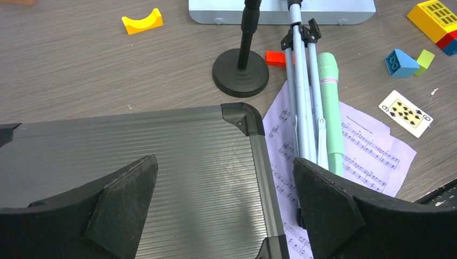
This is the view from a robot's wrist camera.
Check the length of the card.
A. 19.1 centimetres
B. 8.8 centimetres
C. 41.4 centimetres
Answer:
B.
How far off is the green mic from whoever took this picture?
A. 59.7 centimetres
B. 42.3 centimetres
C. 30.0 centimetres
D. 84.3 centimetres
Answer:
B.
Which of the card or the dark grey case is the shorter distance from the camera?
A. the dark grey case
B. the card
Answer:
A.
